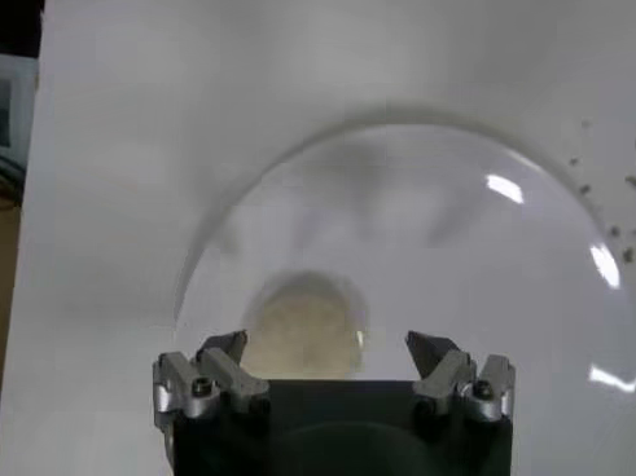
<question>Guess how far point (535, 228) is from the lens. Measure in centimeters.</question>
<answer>about 30.6 cm</answer>
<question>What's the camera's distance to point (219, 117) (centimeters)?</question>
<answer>about 30.2 cm</answer>
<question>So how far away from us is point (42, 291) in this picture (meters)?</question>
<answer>about 0.289 m</answer>
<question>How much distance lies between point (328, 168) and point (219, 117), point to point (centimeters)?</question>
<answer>about 8.8 cm</answer>
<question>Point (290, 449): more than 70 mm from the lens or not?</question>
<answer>yes</answer>
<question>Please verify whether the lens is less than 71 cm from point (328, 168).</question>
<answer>yes</answer>
